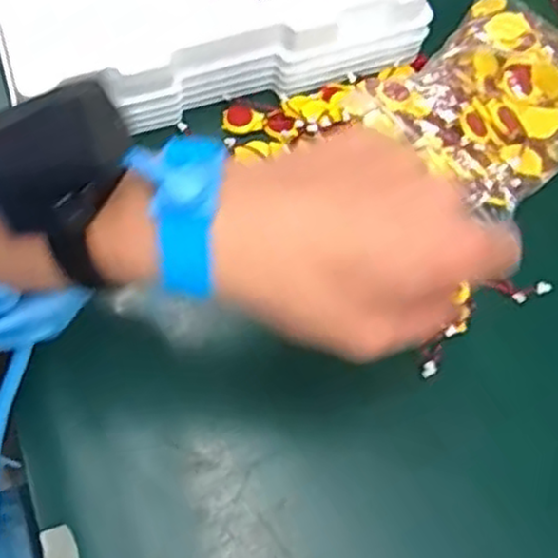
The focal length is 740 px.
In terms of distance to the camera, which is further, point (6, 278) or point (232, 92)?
point (232, 92)

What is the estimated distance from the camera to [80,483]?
0.365 m

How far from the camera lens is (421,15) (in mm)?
439

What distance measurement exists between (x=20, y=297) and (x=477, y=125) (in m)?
0.266

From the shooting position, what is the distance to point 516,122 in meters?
0.432

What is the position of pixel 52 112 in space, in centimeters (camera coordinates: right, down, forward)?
(-7.6, -5.6, 23.9)

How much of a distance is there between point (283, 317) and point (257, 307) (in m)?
0.010

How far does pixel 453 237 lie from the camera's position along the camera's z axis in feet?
0.888

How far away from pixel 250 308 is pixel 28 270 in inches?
3.78

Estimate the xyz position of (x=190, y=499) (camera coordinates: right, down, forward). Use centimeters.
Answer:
(-4.3, 10.4, 35.8)

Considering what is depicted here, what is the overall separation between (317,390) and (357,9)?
0.705ft

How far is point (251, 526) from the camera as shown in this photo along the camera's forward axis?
1.162ft

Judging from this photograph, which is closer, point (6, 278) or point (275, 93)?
point (6, 278)

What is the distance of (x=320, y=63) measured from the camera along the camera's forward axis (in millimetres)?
443

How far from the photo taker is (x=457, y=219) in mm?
270

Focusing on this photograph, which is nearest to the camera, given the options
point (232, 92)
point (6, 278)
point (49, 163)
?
point (49, 163)

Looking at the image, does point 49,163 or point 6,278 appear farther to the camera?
point 6,278

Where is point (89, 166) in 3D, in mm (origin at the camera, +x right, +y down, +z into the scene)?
(-66, -39, 248)

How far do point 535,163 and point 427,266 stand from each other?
0.183 m

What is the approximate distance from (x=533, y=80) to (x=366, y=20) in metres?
0.103

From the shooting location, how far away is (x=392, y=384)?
1.272ft

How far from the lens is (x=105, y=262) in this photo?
0.281 metres

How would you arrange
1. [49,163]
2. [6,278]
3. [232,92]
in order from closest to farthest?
[49,163] → [6,278] → [232,92]
